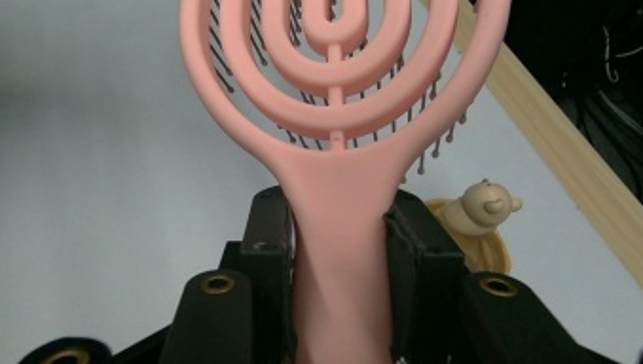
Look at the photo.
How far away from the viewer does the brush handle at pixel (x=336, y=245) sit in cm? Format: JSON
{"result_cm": 7}

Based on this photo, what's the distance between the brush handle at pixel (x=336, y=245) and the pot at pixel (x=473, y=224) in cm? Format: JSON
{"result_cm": 19}

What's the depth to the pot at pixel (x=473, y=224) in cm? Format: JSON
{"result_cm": 25}

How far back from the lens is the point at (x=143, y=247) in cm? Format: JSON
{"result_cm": 28}

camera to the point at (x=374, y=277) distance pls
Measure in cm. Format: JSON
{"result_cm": 7}

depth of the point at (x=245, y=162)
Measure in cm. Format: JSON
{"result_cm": 33}

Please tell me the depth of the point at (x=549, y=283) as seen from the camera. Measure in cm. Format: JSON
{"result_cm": 33}

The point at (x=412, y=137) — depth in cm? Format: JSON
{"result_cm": 8}

